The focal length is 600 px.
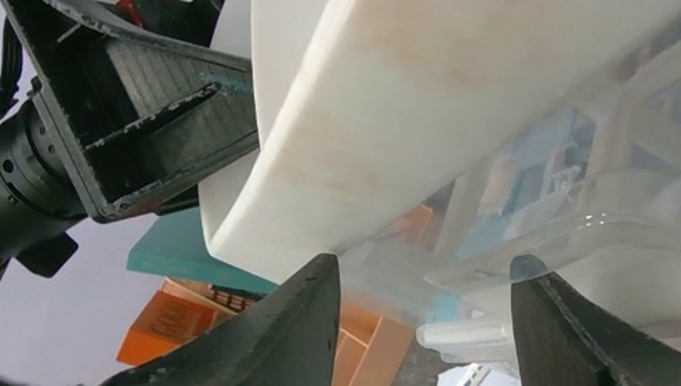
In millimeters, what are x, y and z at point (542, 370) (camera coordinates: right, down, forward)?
(36, 32, 103)

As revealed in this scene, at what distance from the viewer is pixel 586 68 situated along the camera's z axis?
0.081 m

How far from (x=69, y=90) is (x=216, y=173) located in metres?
0.055

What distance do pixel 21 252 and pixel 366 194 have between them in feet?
0.838

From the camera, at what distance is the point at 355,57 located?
90 mm

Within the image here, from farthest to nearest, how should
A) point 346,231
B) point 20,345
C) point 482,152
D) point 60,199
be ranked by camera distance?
point 20,345 > point 60,199 > point 346,231 > point 482,152

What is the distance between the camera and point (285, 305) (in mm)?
107

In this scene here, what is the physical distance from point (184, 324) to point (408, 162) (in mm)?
730

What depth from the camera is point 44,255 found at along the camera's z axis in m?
0.327

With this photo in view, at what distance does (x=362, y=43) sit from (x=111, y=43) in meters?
0.157

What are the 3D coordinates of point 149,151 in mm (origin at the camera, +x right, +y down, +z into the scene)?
(-65, -14, 220)

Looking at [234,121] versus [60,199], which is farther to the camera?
[60,199]

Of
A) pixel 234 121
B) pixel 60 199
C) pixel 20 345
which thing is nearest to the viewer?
pixel 234 121

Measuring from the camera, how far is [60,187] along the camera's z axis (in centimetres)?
28.5

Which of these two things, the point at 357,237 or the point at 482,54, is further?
the point at 357,237

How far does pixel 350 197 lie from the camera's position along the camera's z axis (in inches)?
5.08

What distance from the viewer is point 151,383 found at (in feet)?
0.243

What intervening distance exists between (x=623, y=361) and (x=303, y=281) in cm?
6.4

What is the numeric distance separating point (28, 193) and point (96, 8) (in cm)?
11.1

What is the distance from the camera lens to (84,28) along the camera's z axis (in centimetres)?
21.3

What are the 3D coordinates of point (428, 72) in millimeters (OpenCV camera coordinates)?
(14, -18, 90)

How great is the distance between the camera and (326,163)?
119mm
